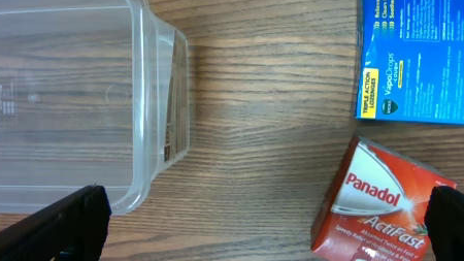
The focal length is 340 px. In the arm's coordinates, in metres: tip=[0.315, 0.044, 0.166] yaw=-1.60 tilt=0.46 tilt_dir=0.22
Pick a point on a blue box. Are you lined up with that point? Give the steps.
Blue box: pixel (421, 7)
Spot straight below the gripper: (291, 129)
Error right in the image ~ 0.090 m
Error up in the image ~ 0.090 m
Image right, in the arm's axes = (cos(yaw), sin(yaw)) = (cos(-1.60), sin(-1.60)) = (-0.029, -1.000)
Image up, in the arm's axes = (-sin(yaw), cos(yaw)) = (1.000, -0.029)
Move = error right * image right + error up * image up = 0.090 * (-0.029, -1.000) + 0.090 * (1.000, -0.029) = (0.087, -0.093) m
Goal = tip + move = (0.315, 0.044) + (0.087, -0.093) = (0.402, -0.049) m
Length of the move = sqrt(0.087**2 + (-0.093)**2) = 0.127 m
Lined up (within 0.02 m)? 0.127 >= 0.02, so no
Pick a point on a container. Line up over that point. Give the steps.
Container: pixel (63, 97)
Spot straight below the gripper: (291, 129)
Error right in the image ~ -0.207 m
Error up in the image ~ 0.024 m
Image right, in the arm's axes = (cos(yaw), sin(yaw)) = (cos(-1.60), sin(-1.60)) = (-0.029, -1.000)
Image up, in the arm's axes = (-sin(yaw), cos(yaw)) = (1.000, -0.029)
Move = error right * image right + error up * image up = -0.207 * (-0.029, -1.000) + 0.024 * (1.000, -0.029) = (0.030, 0.206) m
Goal = tip + move = (0.315, 0.044) + (0.030, 0.206) = (0.345, 0.250) m
Length of the move = sqrt(0.030**2 + 0.206**2) = 0.208 m
Lined up to begin with (within 0.02 m)? 0.208 >= 0.02, so no
